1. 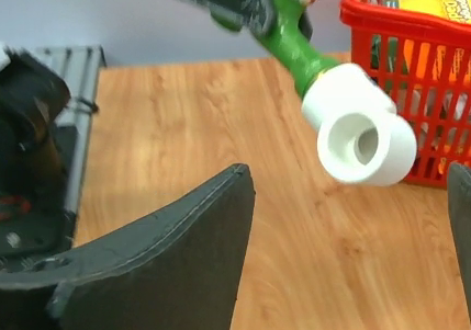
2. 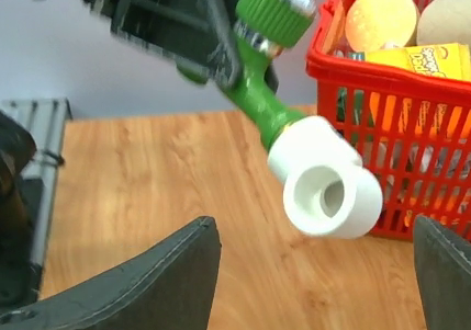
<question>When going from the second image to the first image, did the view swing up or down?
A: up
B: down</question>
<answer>B</answer>
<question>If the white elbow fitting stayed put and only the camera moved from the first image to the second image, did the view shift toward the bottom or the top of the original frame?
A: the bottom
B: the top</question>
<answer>B</answer>
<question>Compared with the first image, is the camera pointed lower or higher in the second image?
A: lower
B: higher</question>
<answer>B</answer>
